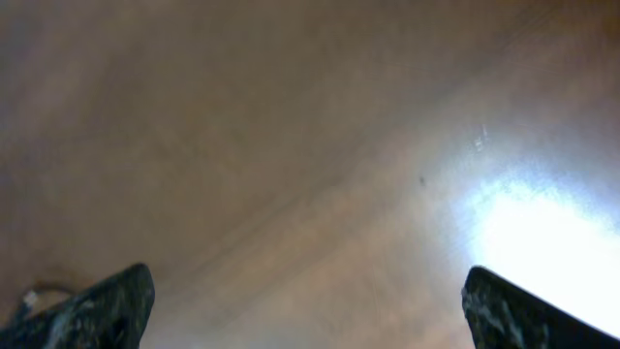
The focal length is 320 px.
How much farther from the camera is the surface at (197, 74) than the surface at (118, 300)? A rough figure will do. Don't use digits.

twenty-eight centimetres

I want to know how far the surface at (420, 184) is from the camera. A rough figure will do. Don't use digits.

thirty-six centimetres

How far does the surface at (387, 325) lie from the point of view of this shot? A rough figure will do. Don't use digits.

thirty-nine centimetres

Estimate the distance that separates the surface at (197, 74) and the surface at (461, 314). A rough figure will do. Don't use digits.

forty-three centimetres

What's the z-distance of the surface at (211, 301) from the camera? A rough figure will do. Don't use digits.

forty centimetres

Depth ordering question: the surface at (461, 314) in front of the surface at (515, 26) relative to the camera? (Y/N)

N

